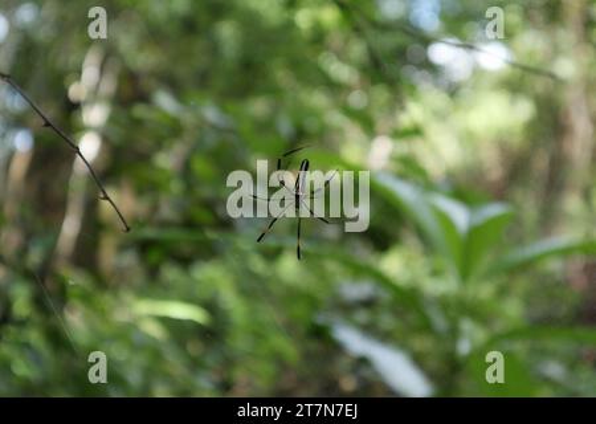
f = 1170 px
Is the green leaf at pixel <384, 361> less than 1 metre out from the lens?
nope
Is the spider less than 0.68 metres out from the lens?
nope
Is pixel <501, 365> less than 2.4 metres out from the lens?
yep
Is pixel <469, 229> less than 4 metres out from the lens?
yep
